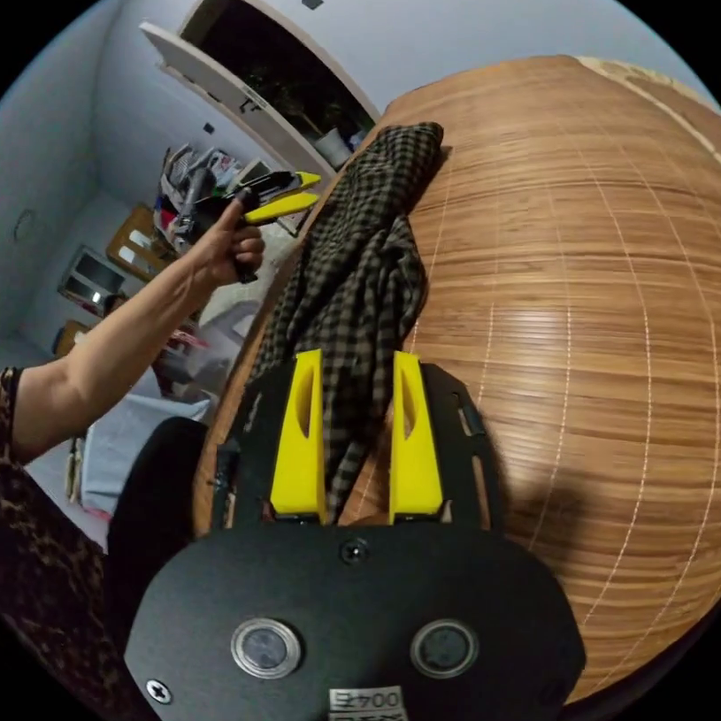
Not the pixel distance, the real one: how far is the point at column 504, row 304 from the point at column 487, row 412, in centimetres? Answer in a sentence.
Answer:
The real-world distance between the point at column 504, row 304 and the point at column 487, row 412 is approximately 8.6 centimetres.
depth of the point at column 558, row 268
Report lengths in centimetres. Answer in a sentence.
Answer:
The estimated depth of the point at column 558, row 268 from the camera is 15.3 centimetres.
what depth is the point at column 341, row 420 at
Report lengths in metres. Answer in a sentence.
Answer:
The depth of the point at column 341, row 420 is 0.195 metres.
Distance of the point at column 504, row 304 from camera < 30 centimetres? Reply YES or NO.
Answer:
YES
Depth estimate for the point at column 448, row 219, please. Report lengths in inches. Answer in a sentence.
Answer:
The point at column 448, row 219 is at a depth of 9.8 inches.
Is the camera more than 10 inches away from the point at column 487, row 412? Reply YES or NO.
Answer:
NO
